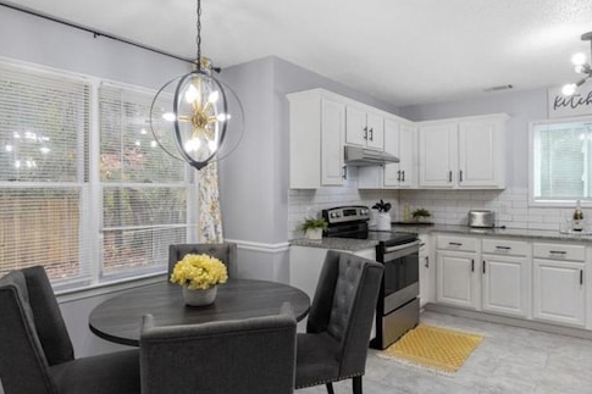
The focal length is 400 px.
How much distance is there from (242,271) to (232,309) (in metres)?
1.55

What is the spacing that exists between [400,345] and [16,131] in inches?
131

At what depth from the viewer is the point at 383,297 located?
11.3 feet

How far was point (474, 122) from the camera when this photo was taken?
4575mm

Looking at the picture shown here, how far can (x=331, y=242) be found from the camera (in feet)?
11.6

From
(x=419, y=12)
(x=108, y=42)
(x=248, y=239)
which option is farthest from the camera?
(x=248, y=239)

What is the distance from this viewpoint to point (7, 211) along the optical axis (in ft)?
8.58

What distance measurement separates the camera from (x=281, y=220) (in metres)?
3.54

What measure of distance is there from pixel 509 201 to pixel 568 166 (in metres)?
0.70

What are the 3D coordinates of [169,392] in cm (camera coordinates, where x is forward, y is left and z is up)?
(128, 40, -61)

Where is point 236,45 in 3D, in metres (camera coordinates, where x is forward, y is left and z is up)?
(3.23, 0.47, 1.21)

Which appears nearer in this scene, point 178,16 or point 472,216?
point 178,16

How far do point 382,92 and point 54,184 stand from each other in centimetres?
339

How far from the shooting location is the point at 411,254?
390 cm

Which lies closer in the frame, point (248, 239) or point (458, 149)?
point (248, 239)

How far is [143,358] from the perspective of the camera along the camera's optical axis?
126 centimetres

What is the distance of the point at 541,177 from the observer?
4.42 m

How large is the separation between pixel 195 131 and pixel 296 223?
5.27 feet

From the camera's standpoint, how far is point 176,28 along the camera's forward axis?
9.60 ft

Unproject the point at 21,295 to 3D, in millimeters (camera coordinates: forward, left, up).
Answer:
(1824, 1198, -433)

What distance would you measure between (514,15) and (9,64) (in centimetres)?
323

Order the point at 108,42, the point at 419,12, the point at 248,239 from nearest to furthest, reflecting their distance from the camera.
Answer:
the point at 419,12
the point at 108,42
the point at 248,239
